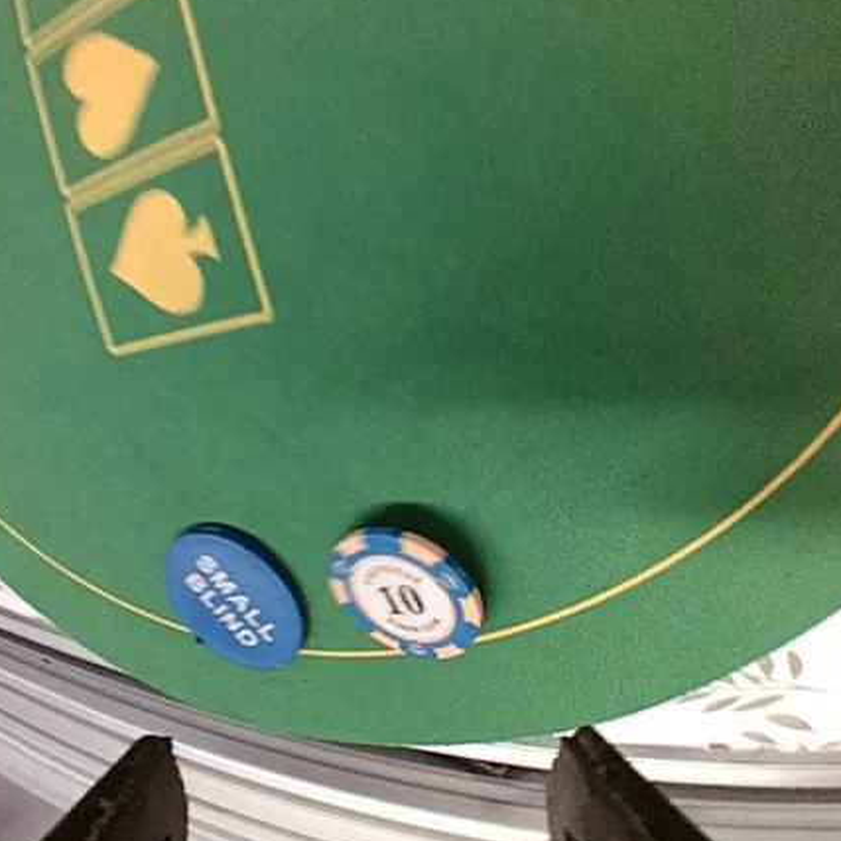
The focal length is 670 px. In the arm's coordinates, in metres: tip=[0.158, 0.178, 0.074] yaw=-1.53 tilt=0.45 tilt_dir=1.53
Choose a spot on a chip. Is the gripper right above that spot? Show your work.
Chip: at (396, 580)
Where the gripper would land: (488, 551)
Gap right in the picture ~ -0.021 m
Gap up in the picture ~ -0.011 m
Picture right, in the arm's axes = (cos(yaw), sin(yaw)) = (cos(-1.53), sin(-1.53)) = (0.041, -0.999)
Picture up, in the arm's axes = (-sin(yaw), cos(yaw)) = (0.999, 0.041)
Move = gap right * picture right + gap up * picture up = -0.021 * (0.041, -0.999) + (-0.011) * (0.999, 0.041) = (-0.012, 0.021) m
Target = tip + move = (0.158, 0.178) + (-0.012, 0.021) = (0.146, 0.199) m
Distance to move = sqrt((-0.012)**2 + 0.021**2) = 0.024 m
Lined up (within 0.02 m)? 0.024 >= 0.02, so no
